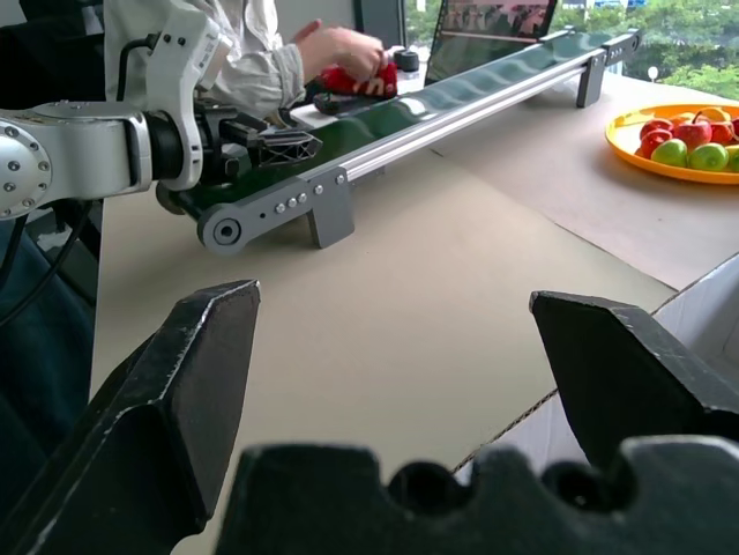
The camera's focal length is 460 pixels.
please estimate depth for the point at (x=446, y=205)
44 centimetres
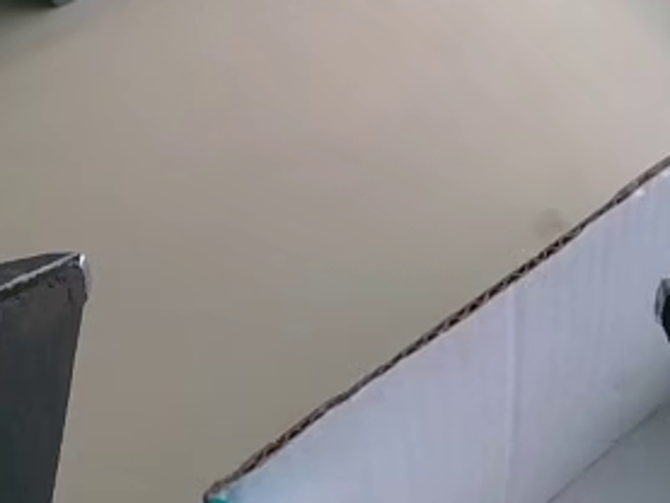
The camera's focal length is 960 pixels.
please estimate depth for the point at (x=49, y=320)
9 centimetres
